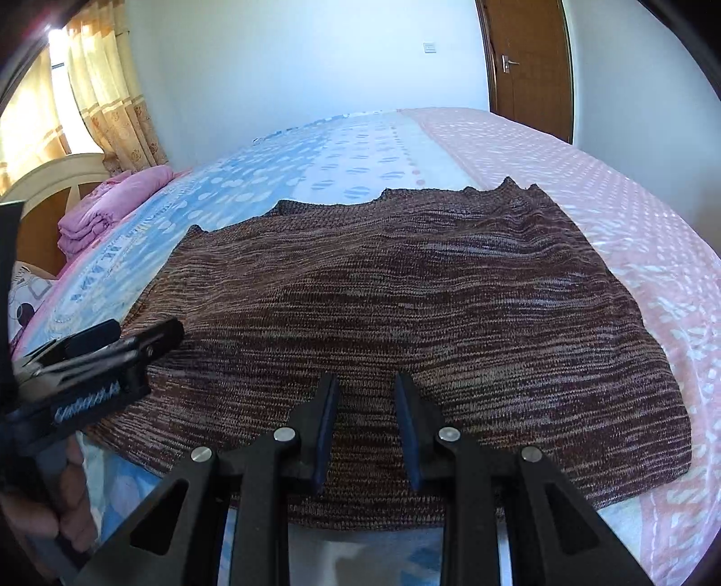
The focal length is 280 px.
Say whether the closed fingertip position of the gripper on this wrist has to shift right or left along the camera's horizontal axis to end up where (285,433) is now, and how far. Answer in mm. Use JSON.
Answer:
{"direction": "left", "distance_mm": 23}

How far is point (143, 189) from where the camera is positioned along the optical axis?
0.817m

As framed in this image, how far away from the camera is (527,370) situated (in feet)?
0.330

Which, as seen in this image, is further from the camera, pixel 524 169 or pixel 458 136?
pixel 458 136

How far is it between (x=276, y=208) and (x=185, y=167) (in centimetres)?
207.5

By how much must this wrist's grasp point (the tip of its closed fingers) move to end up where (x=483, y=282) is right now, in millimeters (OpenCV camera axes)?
(63, -50, 8)

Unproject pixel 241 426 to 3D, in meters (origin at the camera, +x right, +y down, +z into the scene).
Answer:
(-0.055, 0.054, 0.110)

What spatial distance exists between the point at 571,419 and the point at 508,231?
4.91 inches

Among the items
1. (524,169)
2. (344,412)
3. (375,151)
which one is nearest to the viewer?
(344,412)

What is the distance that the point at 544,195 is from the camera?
18.5cm

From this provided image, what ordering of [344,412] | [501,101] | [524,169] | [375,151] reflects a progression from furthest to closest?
[501,101]
[375,151]
[524,169]
[344,412]

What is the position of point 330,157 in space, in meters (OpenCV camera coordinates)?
(-0.054, -0.257, 0.417)

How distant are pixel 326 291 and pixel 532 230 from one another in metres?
0.142

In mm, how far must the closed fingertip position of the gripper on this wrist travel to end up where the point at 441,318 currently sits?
49

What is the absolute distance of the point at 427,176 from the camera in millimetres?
287

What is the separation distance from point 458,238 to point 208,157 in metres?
2.299

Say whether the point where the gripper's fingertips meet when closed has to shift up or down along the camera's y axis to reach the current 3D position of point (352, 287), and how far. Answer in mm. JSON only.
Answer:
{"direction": "up", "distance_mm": 47}

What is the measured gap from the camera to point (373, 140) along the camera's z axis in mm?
472

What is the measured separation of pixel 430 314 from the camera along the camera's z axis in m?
0.131

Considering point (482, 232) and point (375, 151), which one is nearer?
point (482, 232)

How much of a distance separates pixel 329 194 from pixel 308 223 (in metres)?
0.085

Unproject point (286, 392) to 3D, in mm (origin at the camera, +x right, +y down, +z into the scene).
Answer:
(-35, 38, 119)

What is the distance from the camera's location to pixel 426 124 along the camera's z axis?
0.549 metres

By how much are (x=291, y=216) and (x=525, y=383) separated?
229 mm

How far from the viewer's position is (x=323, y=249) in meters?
0.174

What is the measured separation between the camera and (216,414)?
115 millimetres

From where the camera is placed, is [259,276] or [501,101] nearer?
[259,276]
